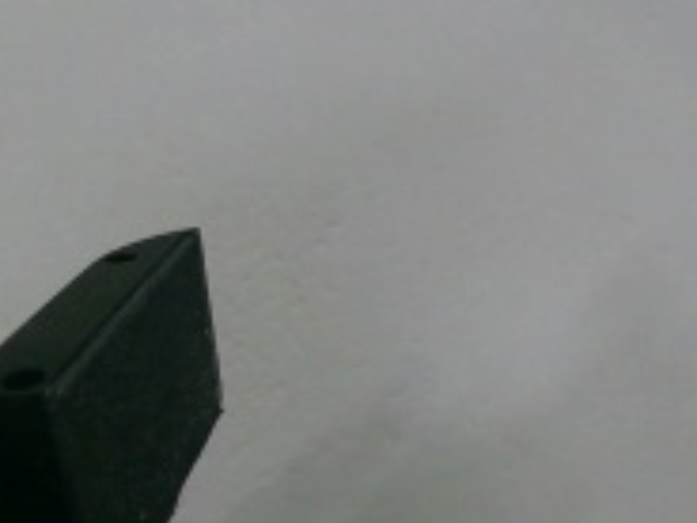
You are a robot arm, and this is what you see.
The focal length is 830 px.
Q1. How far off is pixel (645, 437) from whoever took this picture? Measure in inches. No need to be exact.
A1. 5 inches

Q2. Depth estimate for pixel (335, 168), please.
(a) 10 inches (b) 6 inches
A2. b

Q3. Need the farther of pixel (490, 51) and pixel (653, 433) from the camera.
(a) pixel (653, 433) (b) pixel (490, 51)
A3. b

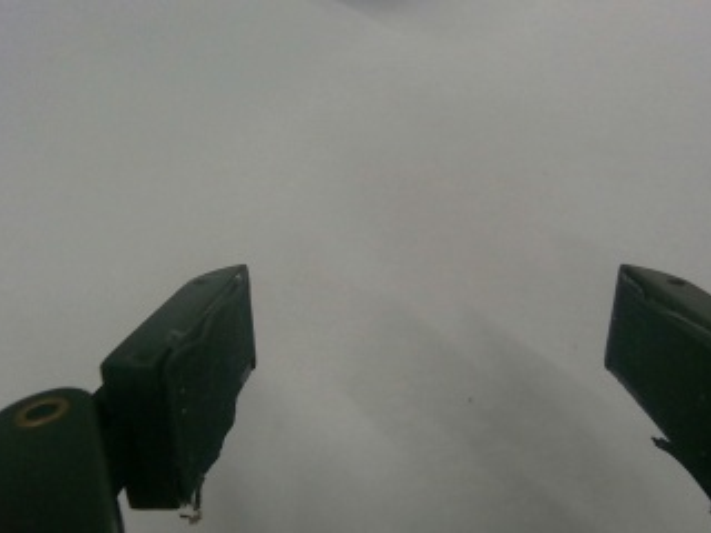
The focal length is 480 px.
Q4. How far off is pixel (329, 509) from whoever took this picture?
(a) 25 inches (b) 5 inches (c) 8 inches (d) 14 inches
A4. b

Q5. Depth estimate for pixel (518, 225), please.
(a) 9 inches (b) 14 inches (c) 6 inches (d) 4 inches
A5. c

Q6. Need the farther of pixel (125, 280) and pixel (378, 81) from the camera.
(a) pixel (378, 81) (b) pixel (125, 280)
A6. a

